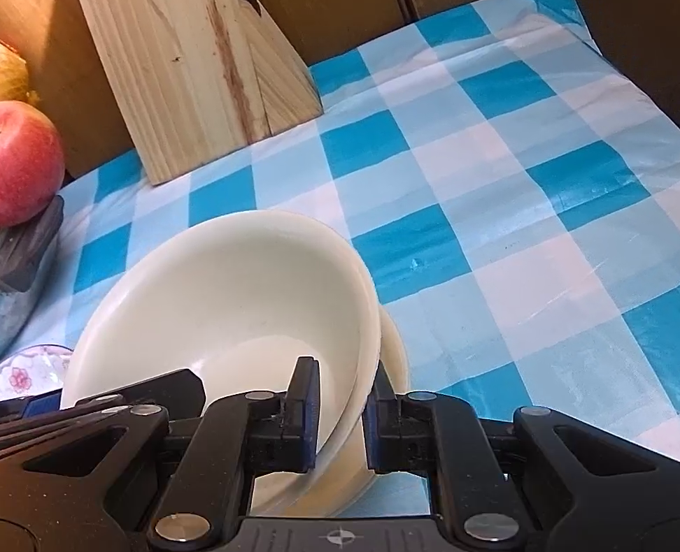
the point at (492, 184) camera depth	298 millimeters.
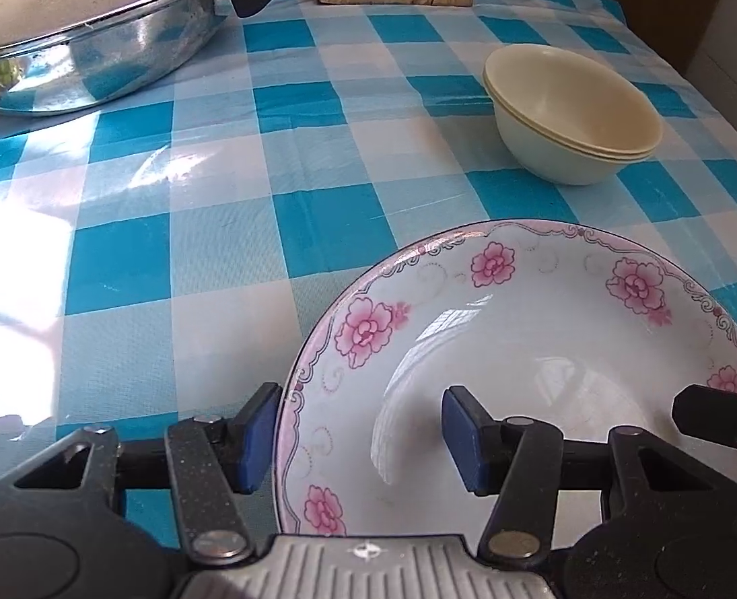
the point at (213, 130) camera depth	295 millimeters.
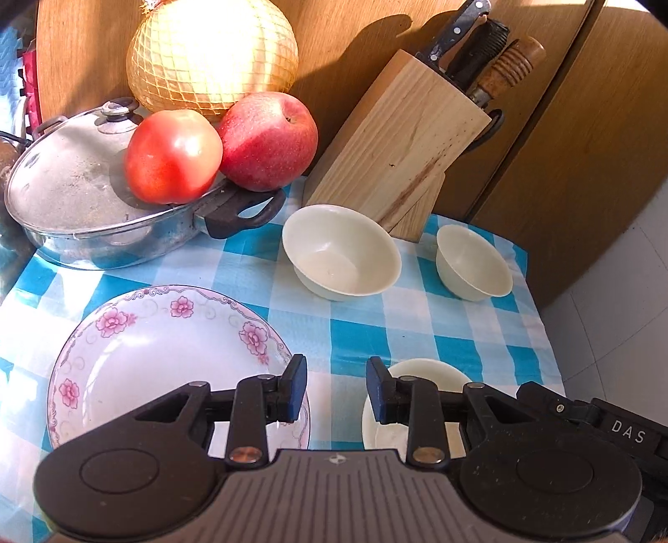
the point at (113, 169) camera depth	186 millimeters.
